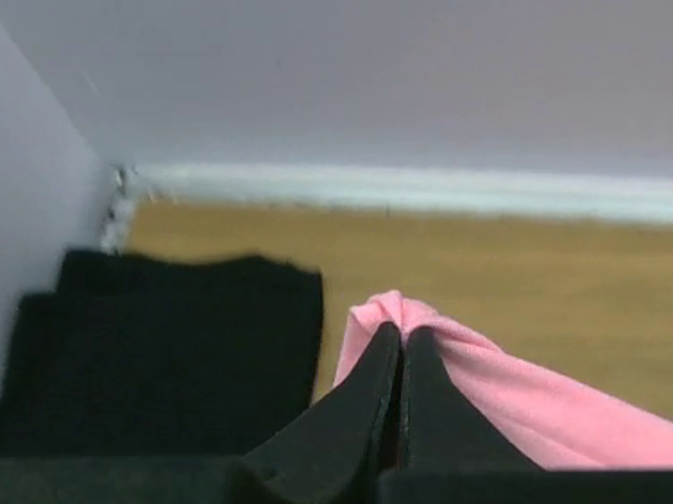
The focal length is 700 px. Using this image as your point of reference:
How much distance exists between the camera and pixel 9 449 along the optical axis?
22.06 inches

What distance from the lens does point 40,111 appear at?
0.622m

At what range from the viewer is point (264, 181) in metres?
0.681

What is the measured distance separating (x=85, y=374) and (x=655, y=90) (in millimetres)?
496

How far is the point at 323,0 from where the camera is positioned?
49.6 centimetres

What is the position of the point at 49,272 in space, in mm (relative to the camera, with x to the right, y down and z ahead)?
(-247, 18, 645)

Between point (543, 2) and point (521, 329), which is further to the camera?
point (521, 329)

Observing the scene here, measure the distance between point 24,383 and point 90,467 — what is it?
604 millimetres

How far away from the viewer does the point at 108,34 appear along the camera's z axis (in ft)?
1.854

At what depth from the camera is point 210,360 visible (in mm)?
565

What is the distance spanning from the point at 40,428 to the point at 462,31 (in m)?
0.434

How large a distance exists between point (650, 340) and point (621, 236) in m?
0.099

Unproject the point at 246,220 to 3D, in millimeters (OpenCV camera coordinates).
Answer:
(-81, -29, 660)

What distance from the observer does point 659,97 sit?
0.512 m

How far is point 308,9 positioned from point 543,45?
6.70 inches

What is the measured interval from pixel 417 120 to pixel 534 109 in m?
0.099

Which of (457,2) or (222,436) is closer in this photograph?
(457,2)

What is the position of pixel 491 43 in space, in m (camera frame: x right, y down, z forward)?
(0.113, -0.152, 0.500)

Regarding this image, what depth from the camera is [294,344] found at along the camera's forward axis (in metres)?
0.562

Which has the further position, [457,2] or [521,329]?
[521,329]

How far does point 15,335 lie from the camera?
23.75 inches

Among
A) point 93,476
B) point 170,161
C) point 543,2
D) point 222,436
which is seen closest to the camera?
point 93,476

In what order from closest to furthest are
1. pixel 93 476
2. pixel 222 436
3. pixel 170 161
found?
pixel 93 476 < pixel 222 436 < pixel 170 161
